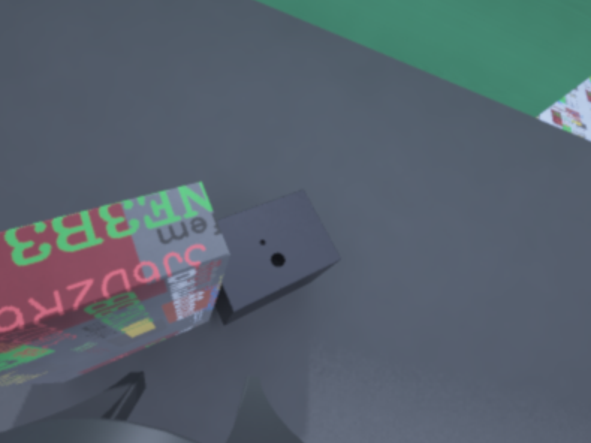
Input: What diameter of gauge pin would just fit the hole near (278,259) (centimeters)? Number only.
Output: 1
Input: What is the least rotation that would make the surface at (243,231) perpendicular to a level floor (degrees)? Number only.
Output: 90
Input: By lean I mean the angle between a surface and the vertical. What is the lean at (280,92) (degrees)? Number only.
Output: 90
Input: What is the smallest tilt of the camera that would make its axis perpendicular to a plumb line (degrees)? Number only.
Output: 63
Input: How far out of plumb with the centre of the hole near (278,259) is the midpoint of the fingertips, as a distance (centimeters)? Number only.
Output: 9
